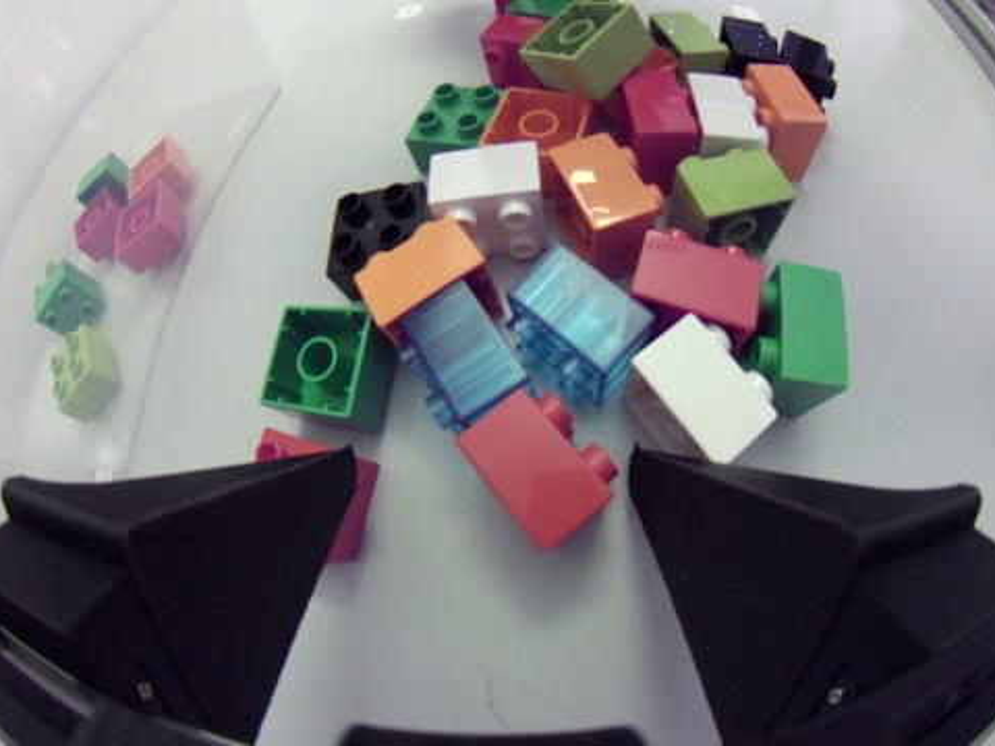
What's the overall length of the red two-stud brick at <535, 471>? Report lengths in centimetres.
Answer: Around 3.1 cm, longest side.
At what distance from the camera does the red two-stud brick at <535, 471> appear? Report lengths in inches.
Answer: Looks like 3.8 in.
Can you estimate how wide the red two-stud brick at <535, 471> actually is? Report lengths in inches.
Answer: Close to 0.7 in.
